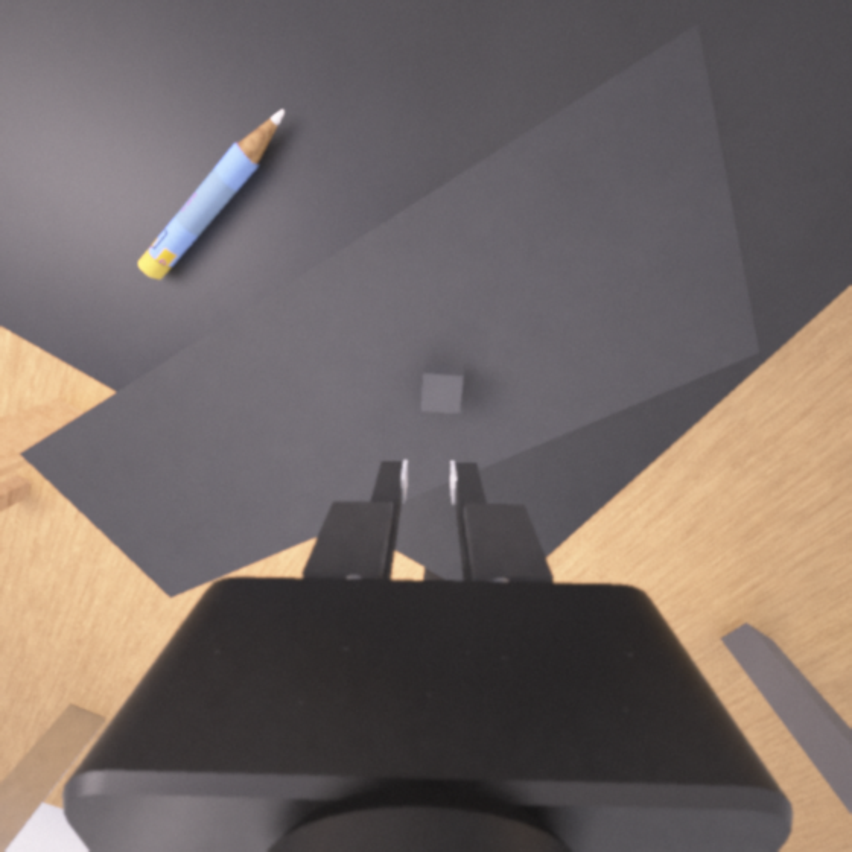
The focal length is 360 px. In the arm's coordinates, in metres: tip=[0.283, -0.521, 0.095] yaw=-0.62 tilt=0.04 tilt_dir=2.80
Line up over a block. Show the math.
Block: at (441, 388)
Where the gripper would land: (436, 396)
Error right in the image ≈ 0.003 m
Error up in the image ≈ 0.006 m
Image right, in the arm's axes = (cos(yaw), sin(yaw)) = (cos(-0.62), sin(-0.62)) = (0.814, -0.581)
Image up, in the arm's axes = (-sin(yaw), cos(yaw)) = (0.581, 0.814)
Move = error right × image right + error up × image up = 0.003 × (0.814, -0.581) + 0.006 × (0.581, 0.814) = (0.006, 0.003) m
Target = tip + move = (0.283, -0.521) + (0.006, 0.003) = (0.289, -0.518) m
Distance to move = √(0.006² + 0.003²) = 0.007 m
Lined up already (within 0.02 m)? 0.007 < 0.02, so yes
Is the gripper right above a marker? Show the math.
Marker: at (207, 200)
Where the gripper would land: (436, 396)
Error right in the image ≈ -0.151 m
Error up in the image ≈ 0.123 m
Image right, in the arm's axes = (cos(yaw), sin(yaw)) = (cos(-0.62), sin(-0.62)) = (0.814, -0.581)
Image up, in the arm's axes = (-sin(yaw), cos(yaw)) = (0.581, 0.814)
Move = error right × image right + error up × image up = -0.151 × (0.814, -0.581) + 0.123 × (0.581, 0.814) = (-0.051, 0.188) m
Target = tip + move = (0.283, -0.521) + (-0.051, 0.188) = (0.232, -0.333) m
Distance to move = √((-0.051)² + 0.188²) = 0.195 m
Lined up (within 0.02 m)? 0.195 ≥ 0.02, so no
